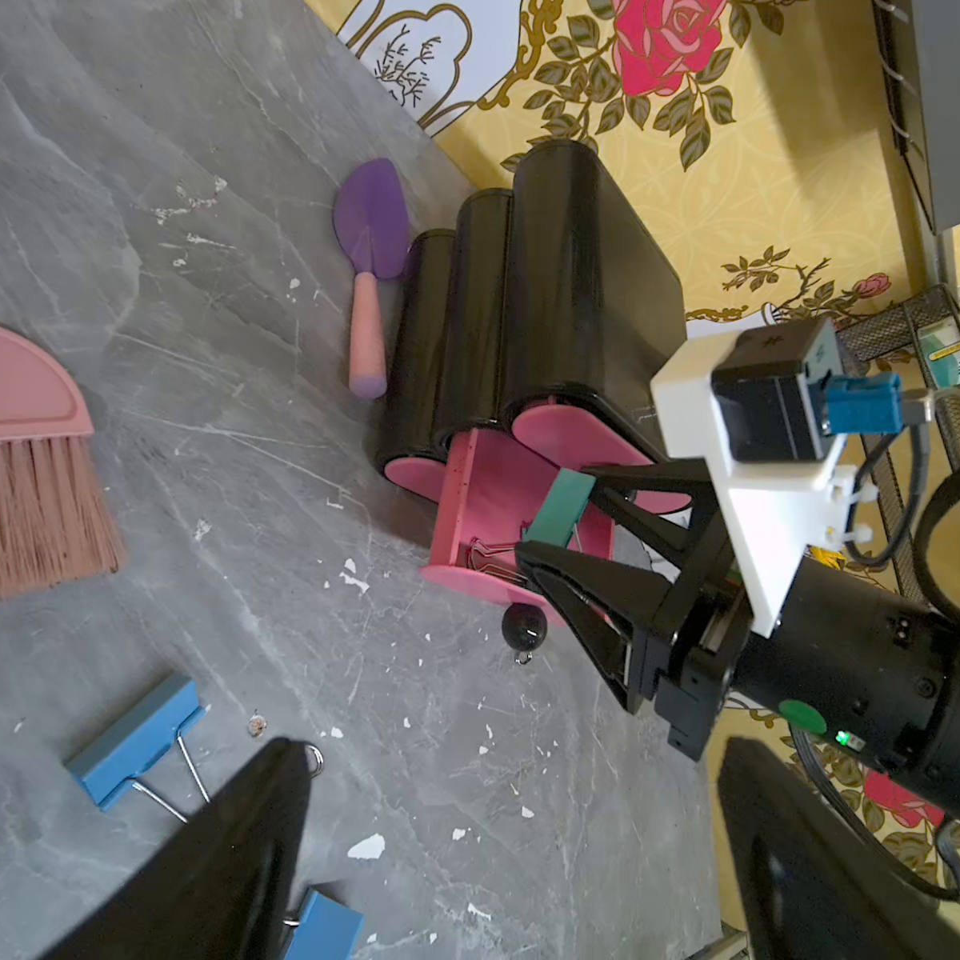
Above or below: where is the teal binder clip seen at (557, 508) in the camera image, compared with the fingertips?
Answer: above
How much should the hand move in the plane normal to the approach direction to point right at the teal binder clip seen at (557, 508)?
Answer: right 2.5 cm / down 4.5 cm
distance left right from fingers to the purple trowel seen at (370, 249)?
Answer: left 10.8 cm
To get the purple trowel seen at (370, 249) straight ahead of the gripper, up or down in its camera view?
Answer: up
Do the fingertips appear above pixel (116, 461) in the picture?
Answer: no
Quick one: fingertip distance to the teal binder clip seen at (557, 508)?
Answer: about 16.6 cm
